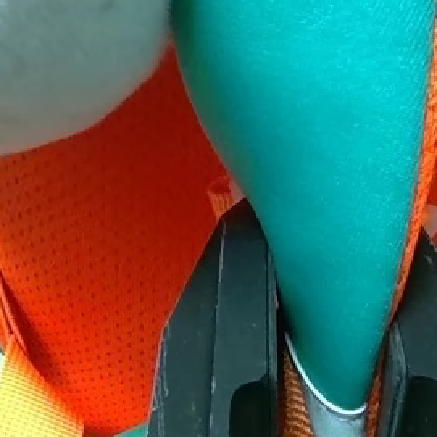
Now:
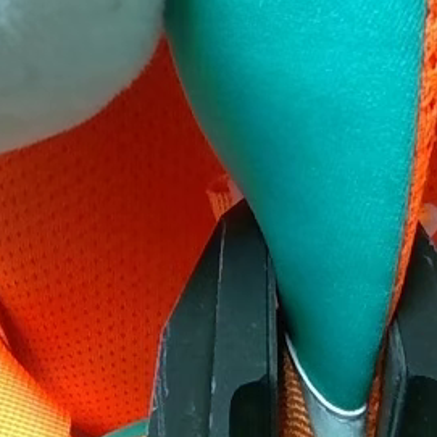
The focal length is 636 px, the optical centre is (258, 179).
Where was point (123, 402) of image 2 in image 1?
[129, 404]
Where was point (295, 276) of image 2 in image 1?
[300, 281]
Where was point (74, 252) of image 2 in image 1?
[81, 257]
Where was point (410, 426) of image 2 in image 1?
on the gripper
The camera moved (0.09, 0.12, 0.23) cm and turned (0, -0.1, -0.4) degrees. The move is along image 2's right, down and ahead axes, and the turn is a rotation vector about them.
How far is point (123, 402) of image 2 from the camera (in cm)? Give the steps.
Match in image 1: (129, 404)
Lens distortion: small
Corrected for the turn = (129, 404) rotated by (0, 0.1, 0.4) degrees = (129, 403)
Disparity in x = 129 − 123 = 6 px, too small to triangulate
Depth ≈ 15.5 cm
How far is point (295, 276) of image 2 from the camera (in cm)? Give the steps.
Match in image 1: (300, 281)
Lens distortion: small
Corrected for the turn = (300, 281) rotated by (0, 0.1, 0.4) degrees = (300, 281)
Disparity in x = 300 − 295 = 5 px, too small to triangulate
Depth ≈ 8.9 cm
